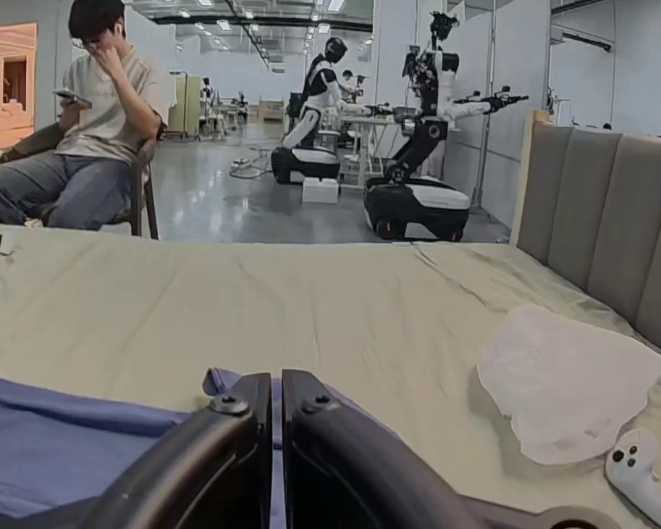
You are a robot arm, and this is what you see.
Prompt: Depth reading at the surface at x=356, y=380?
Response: 0.54 m

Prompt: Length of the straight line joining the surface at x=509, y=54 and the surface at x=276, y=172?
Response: 2.50 m

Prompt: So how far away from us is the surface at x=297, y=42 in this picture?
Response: 6.65 m

